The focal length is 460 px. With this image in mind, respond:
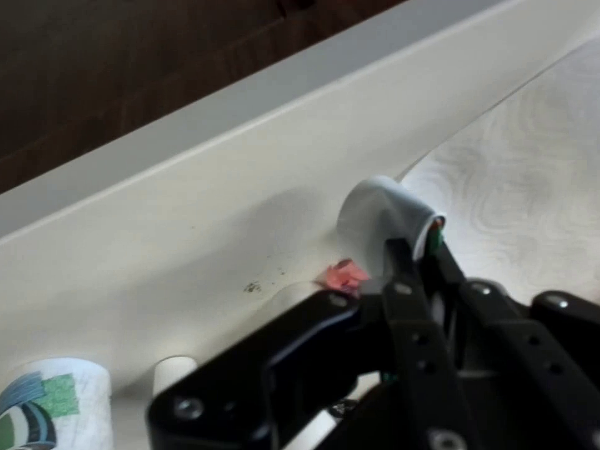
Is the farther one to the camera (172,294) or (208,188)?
(172,294)

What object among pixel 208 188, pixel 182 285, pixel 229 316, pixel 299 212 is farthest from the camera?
pixel 229 316

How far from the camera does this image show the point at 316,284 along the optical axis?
292 millimetres

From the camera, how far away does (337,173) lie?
0.23m

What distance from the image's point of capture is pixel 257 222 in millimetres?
243

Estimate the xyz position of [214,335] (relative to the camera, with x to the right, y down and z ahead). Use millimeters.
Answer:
(-56, 73, 306)

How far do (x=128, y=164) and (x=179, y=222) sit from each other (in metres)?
0.04

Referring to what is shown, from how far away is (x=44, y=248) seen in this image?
225 mm

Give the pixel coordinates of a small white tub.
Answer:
(379, 215)

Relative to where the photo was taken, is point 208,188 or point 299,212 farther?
point 299,212

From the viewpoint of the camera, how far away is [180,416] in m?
0.08

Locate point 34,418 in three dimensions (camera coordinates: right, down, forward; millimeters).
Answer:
(-142, 104, 256)

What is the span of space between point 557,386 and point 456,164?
178 millimetres

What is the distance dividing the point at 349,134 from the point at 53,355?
219 millimetres

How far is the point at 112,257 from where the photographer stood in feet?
0.78

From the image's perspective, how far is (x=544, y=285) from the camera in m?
0.36

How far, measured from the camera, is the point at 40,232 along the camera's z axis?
0.717ft

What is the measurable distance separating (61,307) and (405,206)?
197 mm
